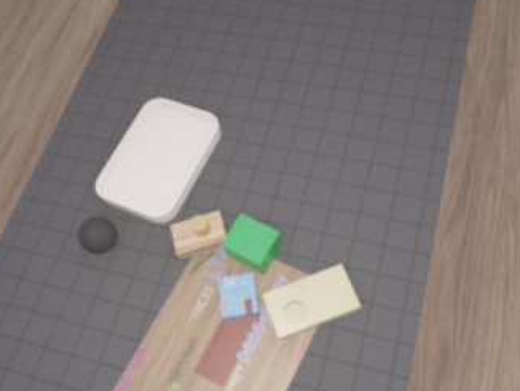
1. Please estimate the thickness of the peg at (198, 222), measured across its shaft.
0.029 meters
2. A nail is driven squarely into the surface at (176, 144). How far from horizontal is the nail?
90°
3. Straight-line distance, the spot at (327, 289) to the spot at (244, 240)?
0.155 meters
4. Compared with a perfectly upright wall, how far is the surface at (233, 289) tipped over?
84°
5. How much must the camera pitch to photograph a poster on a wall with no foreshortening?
61°
